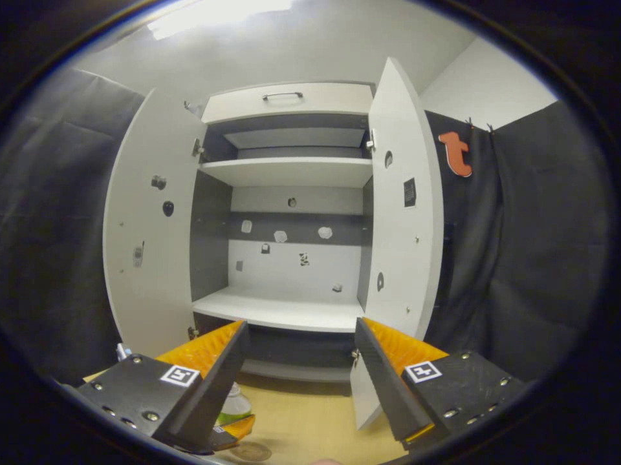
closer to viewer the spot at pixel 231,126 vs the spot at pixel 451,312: spot at pixel 231,126
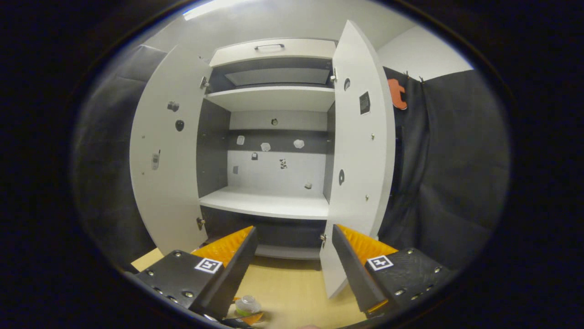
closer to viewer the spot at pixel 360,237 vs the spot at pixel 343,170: spot at pixel 360,237
